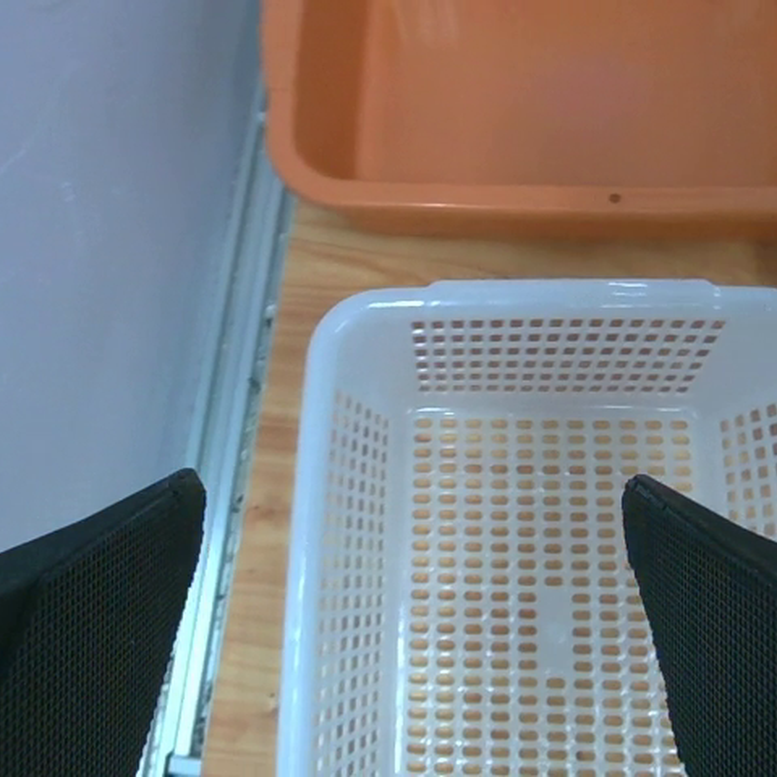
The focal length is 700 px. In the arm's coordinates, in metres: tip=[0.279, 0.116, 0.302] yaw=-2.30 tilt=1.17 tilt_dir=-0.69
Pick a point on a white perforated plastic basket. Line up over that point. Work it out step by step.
White perforated plastic basket: at (504, 392)
Spot straight below the gripper: (456, 564)
Error right in the image ≈ 0.030 m
Error up in the image ≈ 0.102 m
Image right, in the arm's axes = (cos(yaw), sin(yaw)) = (cos(-2.30), sin(-2.30)) = (-0.666, -0.746)
Image up, in the arm's axes = (-sin(yaw), cos(yaw)) = (0.746, -0.666)
Move = error right × image right + error up × image up = 0.030 × (-0.666, -0.746) + 0.102 × (0.746, -0.666) = (0.056, -0.090) m
Target = tip + move = (0.279, 0.116) + (0.056, -0.090) = (0.335, 0.026) m
Length of the move = √(0.056² + (-0.090)²) = 0.106 m
Lined up before the move (within 0.02 m)? 0.106 ≥ 0.02, so no
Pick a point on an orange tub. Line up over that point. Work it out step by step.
Orange tub: at (479, 117)
Spot straight below the gripper: (456, 564)
Error right in the image ≈ 0.017 m
Error up in the image ≈ 0.309 m
Image right, in the arm's axes = (cos(yaw), sin(yaw)) = (cos(-2.30), sin(-2.30)) = (-0.666, -0.746)
Image up, in the arm's axes = (-sin(yaw), cos(yaw)) = (0.746, -0.666)
Move = error right × image right + error up × image up = 0.017 × (-0.666, -0.746) + 0.309 × (0.746, -0.666) = (0.219, -0.218) m
Target = tip + move = (0.279, 0.116) + (0.219, -0.218) = (0.498, -0.102) m
Length of the move = √(0.219² + (-0.218)²) = 0.309 m
Lined up before the move (within 0.02 m)? 0.309 ≥ 0.02, so no
